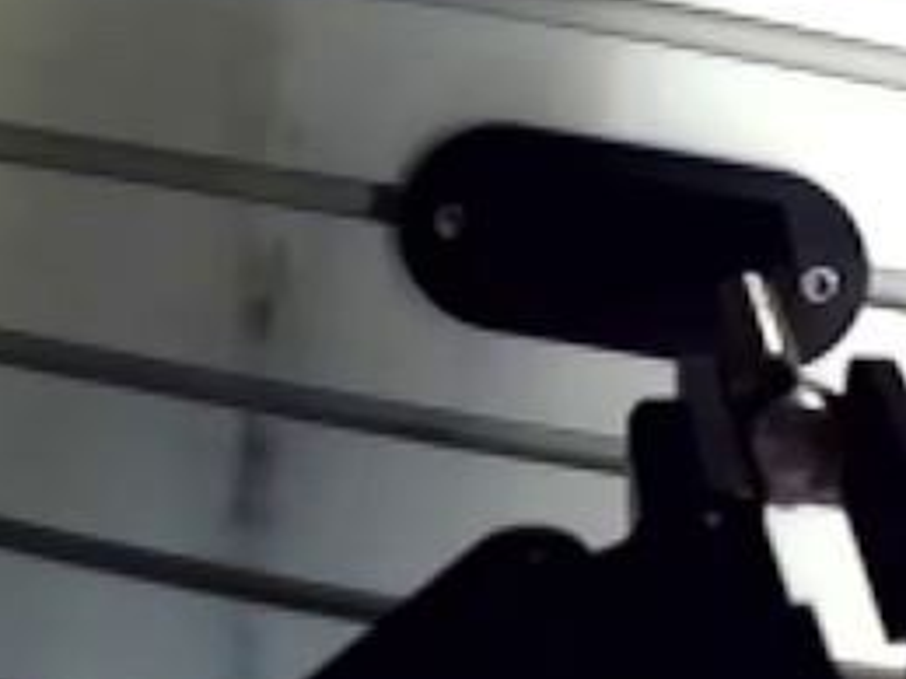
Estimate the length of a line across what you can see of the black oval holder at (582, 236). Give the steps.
True size ≈ 4.5 cm
Opposite edges: (609, 347), (643, 143)
Size in the image = √((643 − 609)² + (347 − 143)²) = 207 px
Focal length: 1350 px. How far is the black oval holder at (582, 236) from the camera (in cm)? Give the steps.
Depth = focal length × true size ÷ size in the image = 1350 × 4.5 ÷ 207 = 29.3 cm
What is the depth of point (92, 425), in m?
0.312
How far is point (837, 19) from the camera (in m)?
0.290
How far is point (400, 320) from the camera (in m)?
0.306
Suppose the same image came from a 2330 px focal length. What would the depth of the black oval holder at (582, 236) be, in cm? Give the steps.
Depth = focal length × true size ÷ size in the image = 2330 × 4.5 ÷ 207 = 50.7 cm
